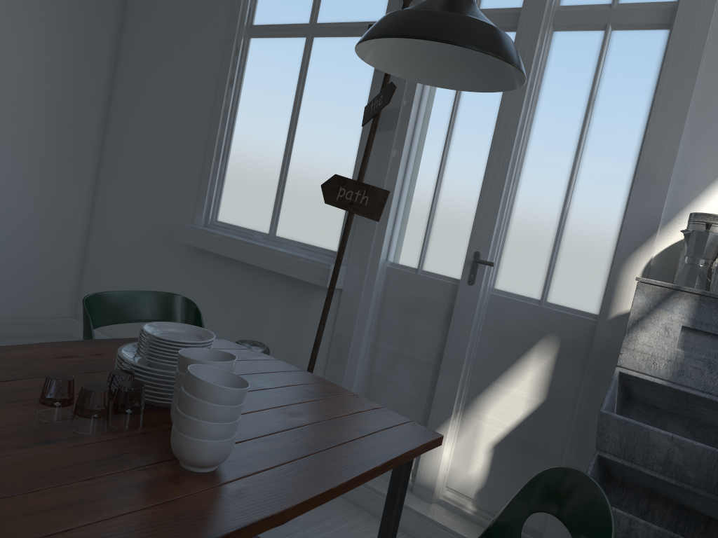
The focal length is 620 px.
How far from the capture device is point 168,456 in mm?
1392

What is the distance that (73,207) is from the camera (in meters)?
5.28

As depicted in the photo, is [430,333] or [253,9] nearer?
[430,333]

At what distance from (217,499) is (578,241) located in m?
2.23

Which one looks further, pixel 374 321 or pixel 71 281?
pixel 71 281

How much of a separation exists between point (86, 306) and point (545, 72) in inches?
93.8

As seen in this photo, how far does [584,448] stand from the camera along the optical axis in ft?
9.19

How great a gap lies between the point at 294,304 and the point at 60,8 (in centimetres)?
312

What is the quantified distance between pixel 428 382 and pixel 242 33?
276 centimetres

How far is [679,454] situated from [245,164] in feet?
10.8

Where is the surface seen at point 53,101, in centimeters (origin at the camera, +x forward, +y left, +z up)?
(496, 244, 143)

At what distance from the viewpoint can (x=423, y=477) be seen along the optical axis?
130 inches

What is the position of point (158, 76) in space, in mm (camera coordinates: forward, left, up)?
(4899, 1583, 1611)

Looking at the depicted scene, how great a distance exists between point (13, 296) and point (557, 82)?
4429mm

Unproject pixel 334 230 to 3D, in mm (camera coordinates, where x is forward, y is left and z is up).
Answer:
(3831, 149, 305)

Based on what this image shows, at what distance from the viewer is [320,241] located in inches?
153

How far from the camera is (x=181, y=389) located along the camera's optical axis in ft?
4.39

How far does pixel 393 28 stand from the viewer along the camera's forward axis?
2.09 metres

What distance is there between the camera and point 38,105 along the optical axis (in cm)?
488

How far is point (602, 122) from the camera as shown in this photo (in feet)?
9.48

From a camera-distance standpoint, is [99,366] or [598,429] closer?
[99,366]

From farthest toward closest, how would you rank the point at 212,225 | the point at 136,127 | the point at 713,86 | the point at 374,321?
the point at 136,127
the point at 212,225
the point at 374,321
the point at 713,86

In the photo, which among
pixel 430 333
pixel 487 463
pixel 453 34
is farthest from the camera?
pixel 430 333
